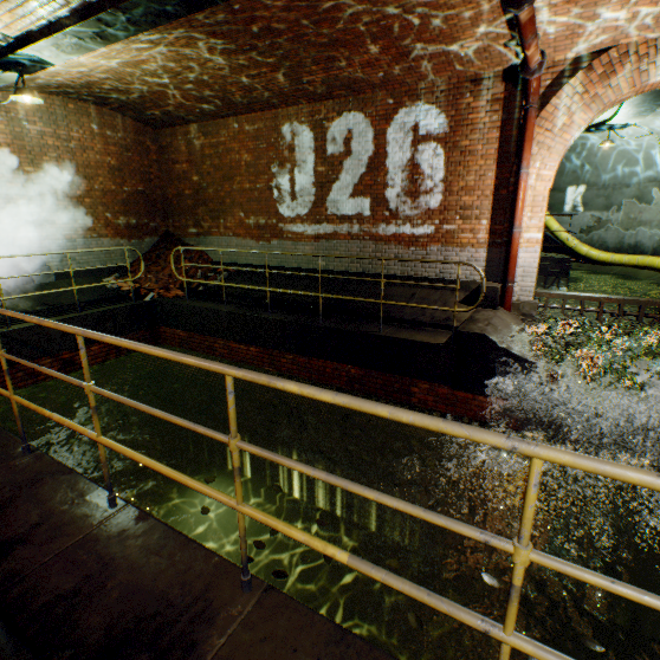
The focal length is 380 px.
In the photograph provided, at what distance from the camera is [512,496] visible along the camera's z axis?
14.7ft

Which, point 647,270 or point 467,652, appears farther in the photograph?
point 647,270

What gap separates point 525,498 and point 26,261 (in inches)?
434

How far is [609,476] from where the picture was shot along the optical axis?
3.39 ft

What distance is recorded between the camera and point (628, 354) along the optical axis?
6.19 m

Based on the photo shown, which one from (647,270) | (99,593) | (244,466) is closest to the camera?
(99,593)

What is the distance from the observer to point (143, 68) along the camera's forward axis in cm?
729

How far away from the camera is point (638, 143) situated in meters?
12.0

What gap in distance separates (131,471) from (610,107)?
12762 millimetres

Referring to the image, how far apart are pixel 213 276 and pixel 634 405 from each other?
375 inches

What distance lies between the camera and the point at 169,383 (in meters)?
10.2

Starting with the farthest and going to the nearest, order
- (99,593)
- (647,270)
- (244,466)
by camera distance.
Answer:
(647,270) → (244,466) → (99,593)

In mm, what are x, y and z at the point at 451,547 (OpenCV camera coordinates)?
(2241, 4006, 7025)

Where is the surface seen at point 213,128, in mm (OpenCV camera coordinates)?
(-3134, -5433, 10145)

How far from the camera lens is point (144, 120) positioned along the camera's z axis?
10.5 metres

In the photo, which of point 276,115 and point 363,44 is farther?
point 276,115

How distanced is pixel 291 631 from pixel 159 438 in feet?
31.4

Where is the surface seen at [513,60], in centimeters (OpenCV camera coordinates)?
(312, -457, 637)

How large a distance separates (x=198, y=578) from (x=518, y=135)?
7.91 meters

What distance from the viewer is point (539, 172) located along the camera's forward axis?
6.76 m

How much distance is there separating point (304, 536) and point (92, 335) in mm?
1643

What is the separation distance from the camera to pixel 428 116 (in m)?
7.43

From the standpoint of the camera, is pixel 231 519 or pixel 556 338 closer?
pixel 556 338
